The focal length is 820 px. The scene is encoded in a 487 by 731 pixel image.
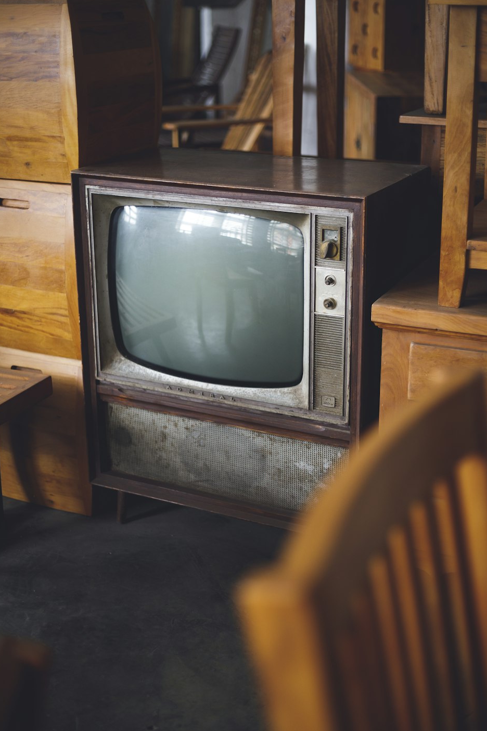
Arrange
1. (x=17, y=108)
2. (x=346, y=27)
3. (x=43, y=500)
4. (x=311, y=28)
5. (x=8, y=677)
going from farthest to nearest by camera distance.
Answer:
(x=346, y=27) → (x=311, y=28) → (x=43, y=500) → (x=17, y=108) → (x=8, y=677)

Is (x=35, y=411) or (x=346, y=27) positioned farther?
(x=346, y=27)

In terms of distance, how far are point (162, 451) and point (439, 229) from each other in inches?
35.7

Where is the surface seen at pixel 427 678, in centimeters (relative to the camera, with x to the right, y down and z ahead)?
(15, 25, 67)

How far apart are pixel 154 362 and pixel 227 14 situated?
20.5 feet

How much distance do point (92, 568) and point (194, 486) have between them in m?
0.33

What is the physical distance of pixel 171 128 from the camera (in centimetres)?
427

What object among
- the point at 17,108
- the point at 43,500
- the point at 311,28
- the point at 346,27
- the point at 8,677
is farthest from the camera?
the point at 346,27

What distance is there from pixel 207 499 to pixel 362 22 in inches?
101

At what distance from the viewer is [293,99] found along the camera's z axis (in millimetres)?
2157

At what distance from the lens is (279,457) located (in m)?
1.97

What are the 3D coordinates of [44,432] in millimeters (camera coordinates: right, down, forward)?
(-554, 186, 2296)

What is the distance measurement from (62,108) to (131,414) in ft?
2.54

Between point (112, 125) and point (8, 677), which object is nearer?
point (8, 677)

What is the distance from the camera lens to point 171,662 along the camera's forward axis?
69.5 inches

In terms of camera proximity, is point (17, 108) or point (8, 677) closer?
point (8, 677)

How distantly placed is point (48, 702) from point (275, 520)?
646mm

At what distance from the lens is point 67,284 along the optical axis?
6.90ft

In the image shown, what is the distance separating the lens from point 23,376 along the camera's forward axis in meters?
2.18

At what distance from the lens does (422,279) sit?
1.85 metres

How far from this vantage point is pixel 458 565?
2.33ft

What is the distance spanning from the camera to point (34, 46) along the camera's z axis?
197 centimetres

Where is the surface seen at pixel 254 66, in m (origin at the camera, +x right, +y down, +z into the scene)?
(0.09, -2.45, 6.73)
